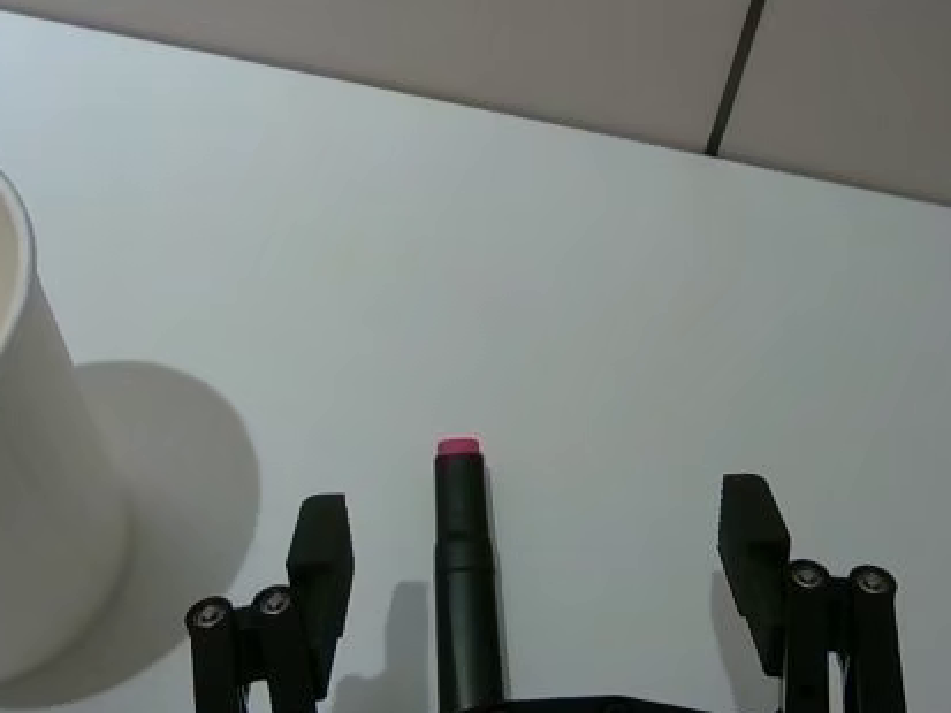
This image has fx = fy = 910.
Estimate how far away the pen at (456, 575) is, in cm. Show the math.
Real size ≈ 1.5 cm
Edge pixels: (433, 577), (495, 573)
Apparent size = √((495 − 433)² + (577 − 573)²) = 62 px
Depth = focal length × real size ÷ apparent size = 910 × 1.5 ÷ 62 = 22.0 cm
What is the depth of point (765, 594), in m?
0.143
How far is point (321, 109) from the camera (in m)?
0.341
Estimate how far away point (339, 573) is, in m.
0.149
